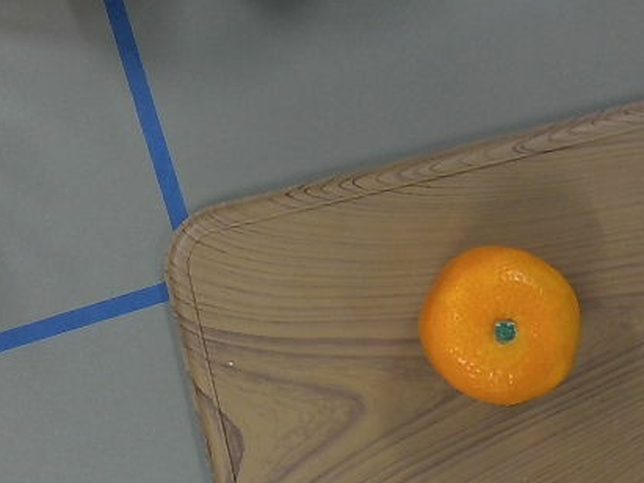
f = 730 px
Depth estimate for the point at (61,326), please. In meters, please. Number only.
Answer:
0.391
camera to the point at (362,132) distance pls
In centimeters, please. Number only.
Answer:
38.4
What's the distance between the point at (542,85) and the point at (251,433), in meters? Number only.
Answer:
0.232
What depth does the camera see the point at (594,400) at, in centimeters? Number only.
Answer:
35.6
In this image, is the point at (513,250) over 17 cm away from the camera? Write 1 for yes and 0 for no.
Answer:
1
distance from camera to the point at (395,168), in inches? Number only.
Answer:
14.7
